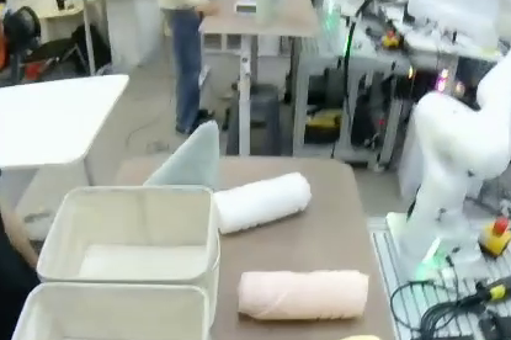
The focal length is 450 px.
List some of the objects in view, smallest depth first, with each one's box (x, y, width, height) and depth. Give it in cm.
pink rolled towel: [239, 271, 129, 49], 72.3 cm
white plastic bin: [38, 186, 182, 134], 84.1 cm
white rolled towel: [214, 172, 98, 62], 90.4 cm
red emergency stop button: [493, 217, 17, 20], 109.9 cm
white table: [293, 10, 209, 158], 215.1 cm

